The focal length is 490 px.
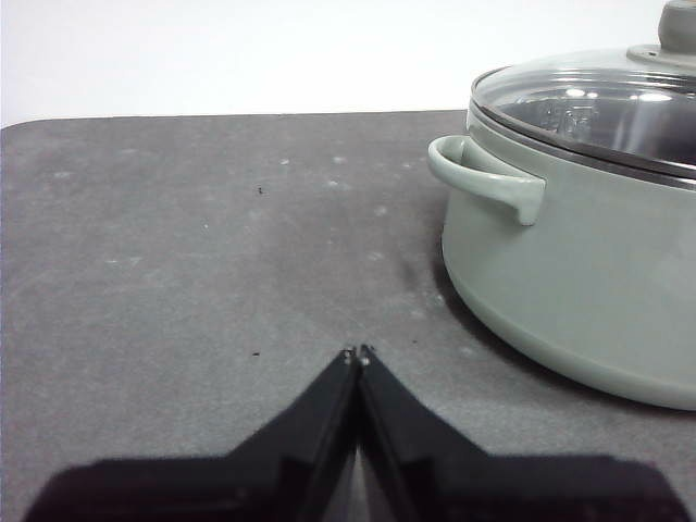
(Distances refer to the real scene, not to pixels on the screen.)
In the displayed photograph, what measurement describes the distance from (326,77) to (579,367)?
605mm

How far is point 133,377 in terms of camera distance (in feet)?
0.940

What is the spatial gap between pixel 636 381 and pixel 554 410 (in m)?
0.045

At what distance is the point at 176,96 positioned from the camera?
0.715m

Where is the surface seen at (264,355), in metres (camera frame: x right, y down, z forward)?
(-0.057, 0.058, 0.306)

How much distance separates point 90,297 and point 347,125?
441mm

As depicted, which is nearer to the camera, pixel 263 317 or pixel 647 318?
pixel 647 318

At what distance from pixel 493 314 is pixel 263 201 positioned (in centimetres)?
27.6

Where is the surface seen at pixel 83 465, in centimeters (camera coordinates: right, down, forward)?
(-13.1, 9.8, 23.9)

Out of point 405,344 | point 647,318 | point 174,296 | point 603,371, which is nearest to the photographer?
point 647,318

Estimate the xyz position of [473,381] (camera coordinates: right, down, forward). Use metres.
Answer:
(0.069, 0.070, 0.290)

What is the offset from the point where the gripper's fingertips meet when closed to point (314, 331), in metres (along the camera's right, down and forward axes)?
(-0.027, 0.019, 0.192)

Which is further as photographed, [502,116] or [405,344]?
[405,344]

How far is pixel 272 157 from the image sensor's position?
1.939 ft

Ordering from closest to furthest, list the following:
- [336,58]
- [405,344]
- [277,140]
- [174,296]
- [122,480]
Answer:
1. [122,480]
2. [405,344]
3. [174,296]
4. [277,140]
5. [336,58]

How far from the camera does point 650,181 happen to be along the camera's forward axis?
0.206m

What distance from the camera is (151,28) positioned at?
66.6 cm

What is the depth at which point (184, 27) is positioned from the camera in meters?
0.672

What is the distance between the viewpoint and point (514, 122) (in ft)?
0.820

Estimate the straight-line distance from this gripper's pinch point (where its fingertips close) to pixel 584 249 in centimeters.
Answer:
14.9

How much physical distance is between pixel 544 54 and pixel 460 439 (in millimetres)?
828

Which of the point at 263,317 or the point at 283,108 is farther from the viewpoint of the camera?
the point at 283,108

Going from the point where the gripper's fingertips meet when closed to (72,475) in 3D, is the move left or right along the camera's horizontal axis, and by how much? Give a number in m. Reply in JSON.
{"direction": "left", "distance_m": 0.032}

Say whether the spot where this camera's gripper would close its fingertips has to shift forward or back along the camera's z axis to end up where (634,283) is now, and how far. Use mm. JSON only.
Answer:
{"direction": "forward", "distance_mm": 91}

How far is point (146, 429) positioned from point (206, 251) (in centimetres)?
17.7

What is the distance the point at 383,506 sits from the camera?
0.090m

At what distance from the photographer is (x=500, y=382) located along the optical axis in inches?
11.37
